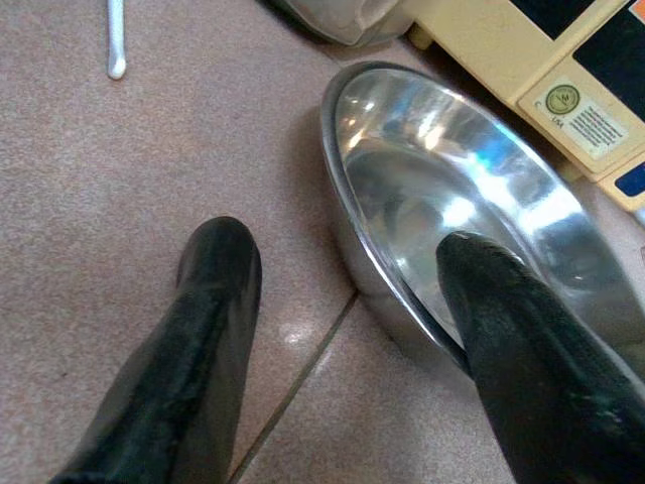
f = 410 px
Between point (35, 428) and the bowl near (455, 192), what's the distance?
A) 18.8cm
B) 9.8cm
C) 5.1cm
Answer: A) 18.8cm
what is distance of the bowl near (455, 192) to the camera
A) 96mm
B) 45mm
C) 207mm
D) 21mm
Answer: C) 207mm
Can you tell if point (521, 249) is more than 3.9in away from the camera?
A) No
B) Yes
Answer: B) Yes
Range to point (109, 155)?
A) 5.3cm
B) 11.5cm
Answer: B) 11.5cm
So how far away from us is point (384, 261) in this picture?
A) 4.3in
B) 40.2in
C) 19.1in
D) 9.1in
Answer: A) 4.3in
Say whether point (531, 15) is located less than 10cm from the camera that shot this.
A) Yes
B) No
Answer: B) No
